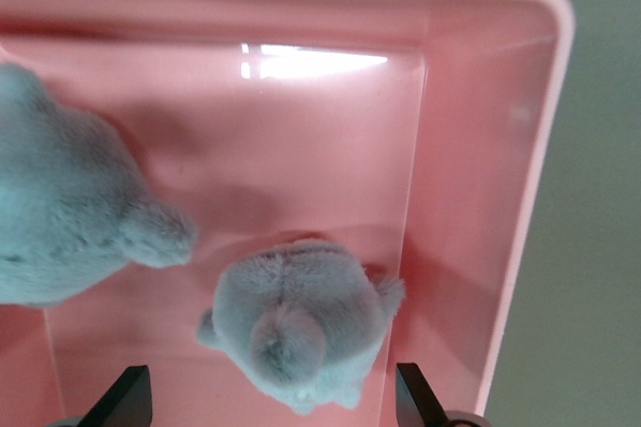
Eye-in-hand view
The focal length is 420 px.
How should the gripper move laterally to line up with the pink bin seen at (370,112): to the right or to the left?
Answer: right
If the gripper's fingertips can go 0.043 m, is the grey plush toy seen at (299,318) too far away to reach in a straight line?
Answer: No
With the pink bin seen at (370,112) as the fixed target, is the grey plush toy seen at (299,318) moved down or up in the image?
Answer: up
